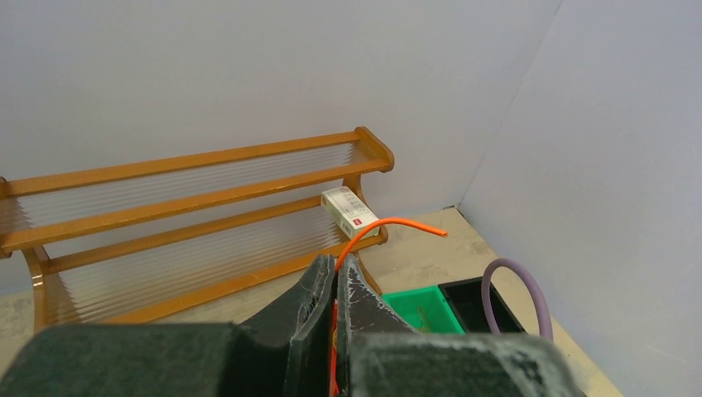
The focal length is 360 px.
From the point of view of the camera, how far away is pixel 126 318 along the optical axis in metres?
0.440

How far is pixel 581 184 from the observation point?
2.359 feet

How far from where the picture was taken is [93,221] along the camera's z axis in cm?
38.0

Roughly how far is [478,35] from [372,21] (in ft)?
0.765

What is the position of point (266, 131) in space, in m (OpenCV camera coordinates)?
(-0.151, -0.120, 0.600)

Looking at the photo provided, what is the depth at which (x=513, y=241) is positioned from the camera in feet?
2.898

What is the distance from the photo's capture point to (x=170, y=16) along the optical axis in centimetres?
43.5

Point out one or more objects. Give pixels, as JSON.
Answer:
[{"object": "orange cable", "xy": [389, 220]}]

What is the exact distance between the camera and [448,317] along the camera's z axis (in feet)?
2.101

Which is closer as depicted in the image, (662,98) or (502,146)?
(662,98)

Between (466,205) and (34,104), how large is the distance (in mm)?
932

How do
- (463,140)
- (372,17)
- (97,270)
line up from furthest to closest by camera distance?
(463,140) → (372,17) → (97,270)

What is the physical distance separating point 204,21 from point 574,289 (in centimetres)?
84.1

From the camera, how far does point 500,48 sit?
708 mm

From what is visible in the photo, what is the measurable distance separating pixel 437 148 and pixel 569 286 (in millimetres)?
417

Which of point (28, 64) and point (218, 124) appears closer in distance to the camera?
point (28, 64)

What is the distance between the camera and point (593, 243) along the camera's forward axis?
2.332 ft

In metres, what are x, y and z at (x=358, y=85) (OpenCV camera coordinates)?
(0.005, -0.203, 0.621)
